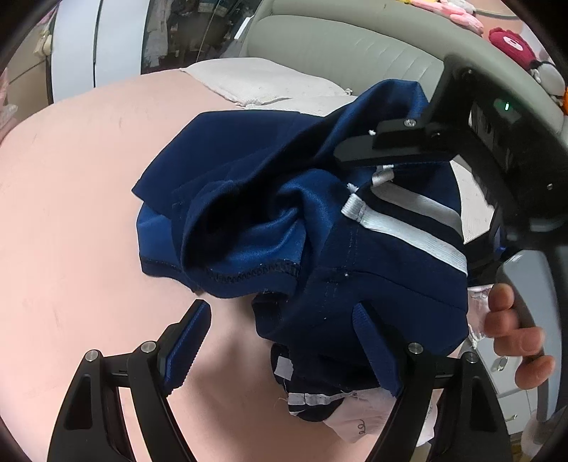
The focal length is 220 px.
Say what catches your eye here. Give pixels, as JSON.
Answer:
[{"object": "pink bed sheet", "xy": [71, 213]}, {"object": "navy garment", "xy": [319, 227]}]

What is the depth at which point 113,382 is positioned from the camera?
57 mm

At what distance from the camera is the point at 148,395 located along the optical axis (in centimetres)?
4.9
